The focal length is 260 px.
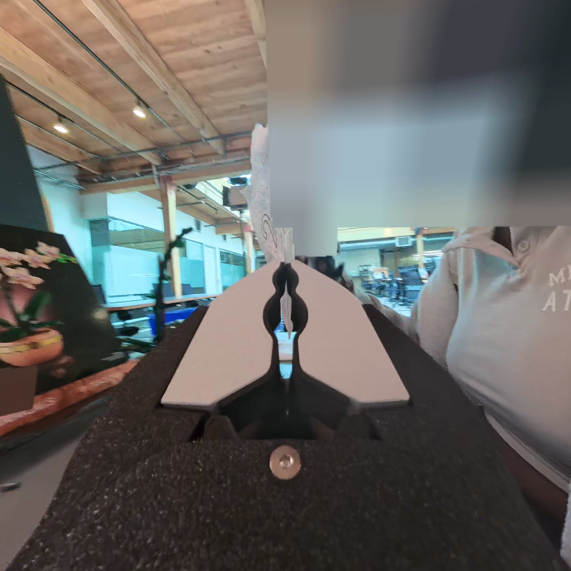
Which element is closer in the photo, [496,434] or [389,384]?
[389,384]

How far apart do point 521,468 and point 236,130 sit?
499.0 cm

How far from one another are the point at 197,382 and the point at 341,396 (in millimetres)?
37

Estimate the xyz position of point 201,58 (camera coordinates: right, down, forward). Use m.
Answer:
(-0.955, -2.588, 2.929)

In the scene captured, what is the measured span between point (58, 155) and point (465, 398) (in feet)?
19.954

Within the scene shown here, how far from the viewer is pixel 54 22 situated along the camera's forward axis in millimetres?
2461

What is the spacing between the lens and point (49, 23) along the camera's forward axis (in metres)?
2.459

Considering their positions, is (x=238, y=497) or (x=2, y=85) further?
(x=2, y=85)

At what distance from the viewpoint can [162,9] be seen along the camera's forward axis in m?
2.394

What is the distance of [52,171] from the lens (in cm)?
459.7

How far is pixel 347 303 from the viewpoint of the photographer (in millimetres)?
96

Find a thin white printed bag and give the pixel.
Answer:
[267,228]

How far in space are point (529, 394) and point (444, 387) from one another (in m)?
0.213

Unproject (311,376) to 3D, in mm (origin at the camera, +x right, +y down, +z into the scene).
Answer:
(7, 24, 70)

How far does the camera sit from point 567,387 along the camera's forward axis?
18.0 centimetres

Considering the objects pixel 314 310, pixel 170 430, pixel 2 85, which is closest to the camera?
pixel 170 430

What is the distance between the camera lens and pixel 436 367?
0.072m

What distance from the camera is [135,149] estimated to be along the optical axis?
4142 millimetres
